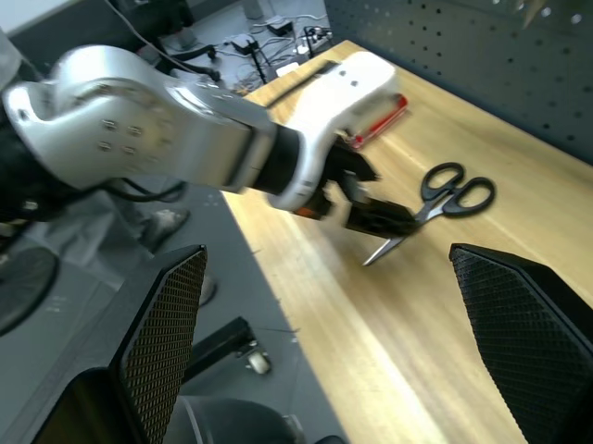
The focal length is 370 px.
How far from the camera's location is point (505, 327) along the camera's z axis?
7.9cm

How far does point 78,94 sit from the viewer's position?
0.17 metres

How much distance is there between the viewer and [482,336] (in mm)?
88

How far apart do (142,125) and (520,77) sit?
33.4 cm

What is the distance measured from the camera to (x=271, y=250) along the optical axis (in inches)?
14.47

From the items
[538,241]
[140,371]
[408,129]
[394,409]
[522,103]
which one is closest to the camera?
[140,371]

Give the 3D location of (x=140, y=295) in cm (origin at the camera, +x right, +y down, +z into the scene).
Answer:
(-3.0, 1.5, 7.2)

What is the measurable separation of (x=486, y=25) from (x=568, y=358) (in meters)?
0.37

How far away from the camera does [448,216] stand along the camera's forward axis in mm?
327

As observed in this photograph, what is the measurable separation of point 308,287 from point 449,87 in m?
0.30

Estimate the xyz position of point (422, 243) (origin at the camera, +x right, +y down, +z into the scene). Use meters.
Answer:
(0.113, 0.019, 0.319)

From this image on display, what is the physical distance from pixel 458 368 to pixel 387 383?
0.163 ft

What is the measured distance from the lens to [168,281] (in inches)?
3.07

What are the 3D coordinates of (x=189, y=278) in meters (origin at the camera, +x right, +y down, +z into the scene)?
(-0.026, 0.014, 0.090)

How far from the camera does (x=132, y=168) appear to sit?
0.20m

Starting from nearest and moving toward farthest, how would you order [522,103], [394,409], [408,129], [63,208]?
[63,208] → [394,409] → [522,103] → [408,129]

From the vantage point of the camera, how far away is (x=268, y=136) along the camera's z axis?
0.22 metres

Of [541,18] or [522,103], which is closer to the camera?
[541,18]

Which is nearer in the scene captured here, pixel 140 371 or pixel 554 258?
pixel 140 371

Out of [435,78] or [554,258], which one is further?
[435,78]

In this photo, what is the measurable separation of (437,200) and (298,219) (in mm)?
136

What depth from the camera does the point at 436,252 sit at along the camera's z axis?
1.016ft

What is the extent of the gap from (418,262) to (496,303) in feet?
0.77
